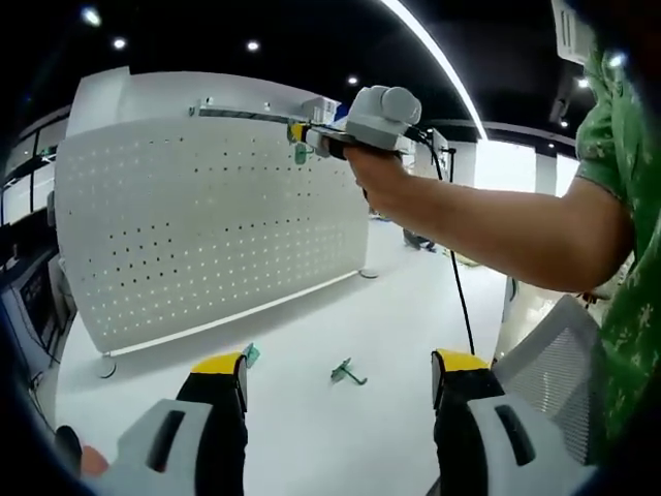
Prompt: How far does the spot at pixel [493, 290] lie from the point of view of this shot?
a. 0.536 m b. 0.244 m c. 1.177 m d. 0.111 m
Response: a. 0.536 m

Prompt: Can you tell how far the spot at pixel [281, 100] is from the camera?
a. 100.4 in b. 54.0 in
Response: a. 100.4 in

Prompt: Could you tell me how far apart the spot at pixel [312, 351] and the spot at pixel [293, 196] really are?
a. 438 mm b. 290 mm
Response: b. 290 mm

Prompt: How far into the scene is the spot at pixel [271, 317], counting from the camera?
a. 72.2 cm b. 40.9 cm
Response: b. 40.9 cm

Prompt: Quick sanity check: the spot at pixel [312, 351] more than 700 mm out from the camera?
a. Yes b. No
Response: b. No

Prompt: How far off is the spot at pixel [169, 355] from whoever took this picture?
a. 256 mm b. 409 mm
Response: a. 256 mm

